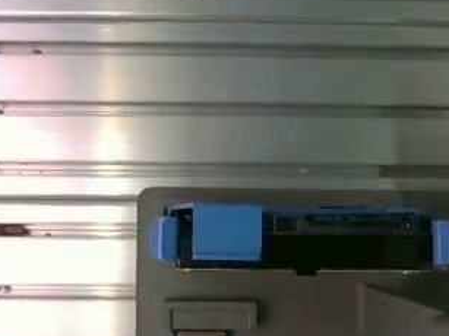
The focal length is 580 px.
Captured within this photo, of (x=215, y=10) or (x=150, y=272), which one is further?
(x=215, y=10)

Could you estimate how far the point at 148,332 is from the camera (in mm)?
361

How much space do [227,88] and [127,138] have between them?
7.3cm

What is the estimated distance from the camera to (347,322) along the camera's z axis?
0.371 meters

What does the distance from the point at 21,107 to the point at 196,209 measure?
21.2cm

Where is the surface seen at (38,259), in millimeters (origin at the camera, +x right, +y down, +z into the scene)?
(-121, 59, 370)

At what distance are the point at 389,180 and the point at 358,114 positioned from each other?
0.048 metres

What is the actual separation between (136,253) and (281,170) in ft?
0.358

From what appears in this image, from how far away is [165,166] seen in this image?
382 millimetres

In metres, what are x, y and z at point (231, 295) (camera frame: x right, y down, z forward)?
(0.004, 0.081, 0.365)

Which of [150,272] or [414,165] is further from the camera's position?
[414,165]

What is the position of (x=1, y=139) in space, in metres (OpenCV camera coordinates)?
(-0.146, -0.019, 0.375)

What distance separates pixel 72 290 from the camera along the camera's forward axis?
369 mm

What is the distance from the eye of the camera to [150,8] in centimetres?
39.0

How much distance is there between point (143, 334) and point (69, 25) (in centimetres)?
20.9

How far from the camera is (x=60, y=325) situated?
1.203 feet

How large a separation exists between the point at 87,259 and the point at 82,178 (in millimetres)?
52

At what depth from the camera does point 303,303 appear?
1.211 ft

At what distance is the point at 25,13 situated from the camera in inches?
15.13

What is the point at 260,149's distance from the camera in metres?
0.385
